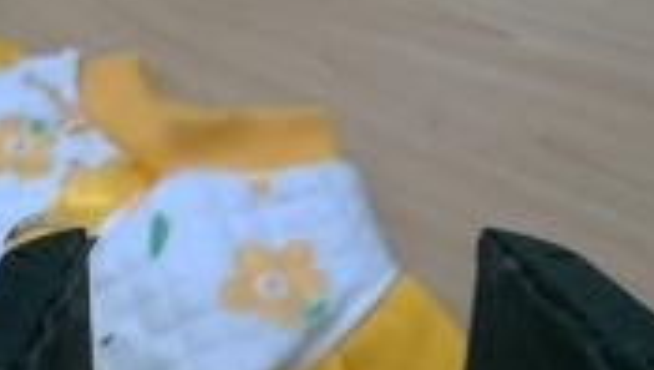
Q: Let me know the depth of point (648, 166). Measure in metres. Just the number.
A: 0.281
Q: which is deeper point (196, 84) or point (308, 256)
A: point (196, 84)
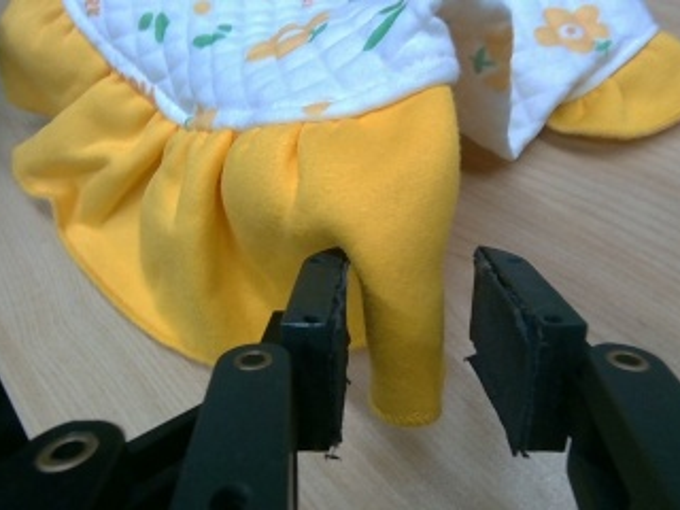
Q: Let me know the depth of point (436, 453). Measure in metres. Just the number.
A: 0.123
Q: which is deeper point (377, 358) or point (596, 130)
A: point (596, 130)
